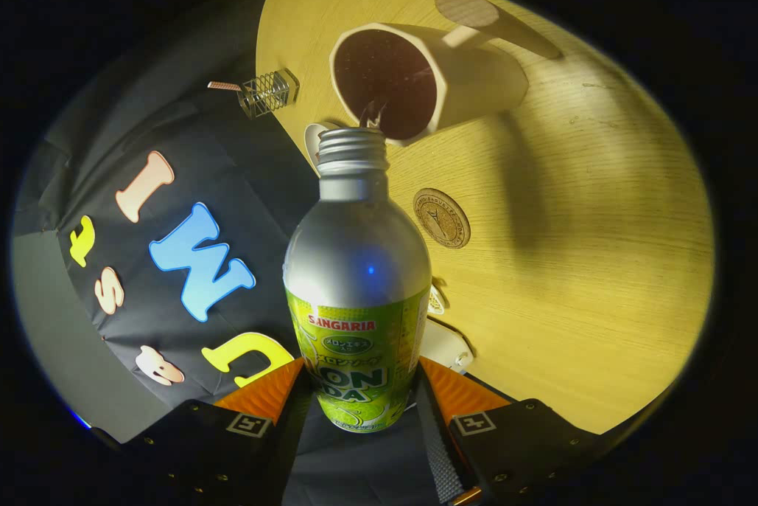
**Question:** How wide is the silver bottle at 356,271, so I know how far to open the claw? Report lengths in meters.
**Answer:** 0.058 m

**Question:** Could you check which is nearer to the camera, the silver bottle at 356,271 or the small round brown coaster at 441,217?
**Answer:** The silver bottle

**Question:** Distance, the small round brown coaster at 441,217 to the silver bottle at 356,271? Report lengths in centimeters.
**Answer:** 27.2 cm

